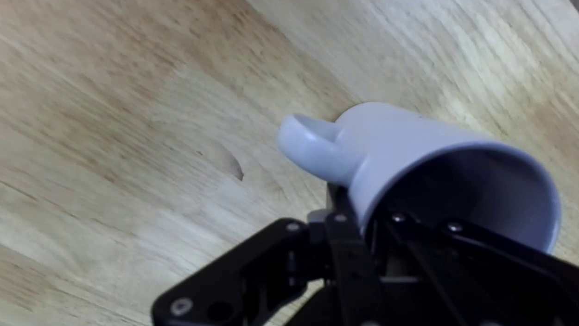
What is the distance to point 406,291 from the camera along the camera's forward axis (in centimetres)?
9.2

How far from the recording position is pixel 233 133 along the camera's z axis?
246 millimetres

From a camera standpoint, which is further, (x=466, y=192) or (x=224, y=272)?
(x=466, y=192)

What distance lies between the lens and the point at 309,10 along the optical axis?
0.220 m

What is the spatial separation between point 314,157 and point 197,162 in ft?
0.412

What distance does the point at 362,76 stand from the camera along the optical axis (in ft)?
0.782

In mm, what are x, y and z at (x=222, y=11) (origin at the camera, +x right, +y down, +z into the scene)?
(-43, -96, 216)

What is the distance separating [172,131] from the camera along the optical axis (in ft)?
0.792

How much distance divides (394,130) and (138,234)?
215 millimetres

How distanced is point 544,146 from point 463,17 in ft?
0.421

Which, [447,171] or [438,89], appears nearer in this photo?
[447,171]

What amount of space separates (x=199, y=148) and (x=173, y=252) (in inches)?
3.76

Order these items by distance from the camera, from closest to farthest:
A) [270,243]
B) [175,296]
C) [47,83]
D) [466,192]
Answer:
1. [175,296]
2. [270,243]
3. [466,192]
4. [47,83]

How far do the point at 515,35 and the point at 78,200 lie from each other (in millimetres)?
337

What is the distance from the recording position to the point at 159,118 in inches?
9.35

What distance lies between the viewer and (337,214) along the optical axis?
0.427 feet

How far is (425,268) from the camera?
92 mm

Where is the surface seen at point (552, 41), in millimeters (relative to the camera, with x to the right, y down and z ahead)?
(186, -86, 240)

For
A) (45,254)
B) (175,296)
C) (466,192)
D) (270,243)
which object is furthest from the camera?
(45,254)

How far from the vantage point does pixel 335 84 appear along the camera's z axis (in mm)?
239

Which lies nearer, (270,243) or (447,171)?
(270,243)

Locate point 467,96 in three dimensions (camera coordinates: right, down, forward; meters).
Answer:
(0.131, -0.049, 0.250)

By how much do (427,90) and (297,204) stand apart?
13.0 cm
